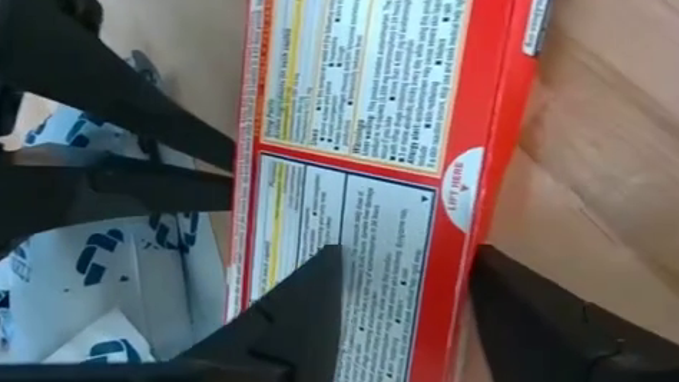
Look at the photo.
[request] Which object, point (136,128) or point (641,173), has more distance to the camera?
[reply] point (136,128)
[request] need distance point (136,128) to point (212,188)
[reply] approx. 0.026 meters
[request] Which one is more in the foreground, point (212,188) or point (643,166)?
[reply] point (643,166)
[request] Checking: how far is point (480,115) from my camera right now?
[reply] approx. 0.086 meters
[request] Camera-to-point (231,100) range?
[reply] approx. 0.163 meters
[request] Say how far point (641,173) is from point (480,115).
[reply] approx. 0.032 meters
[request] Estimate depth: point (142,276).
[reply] approx. 0.155 meters
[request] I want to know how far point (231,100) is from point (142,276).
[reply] approx. 0.065 meters
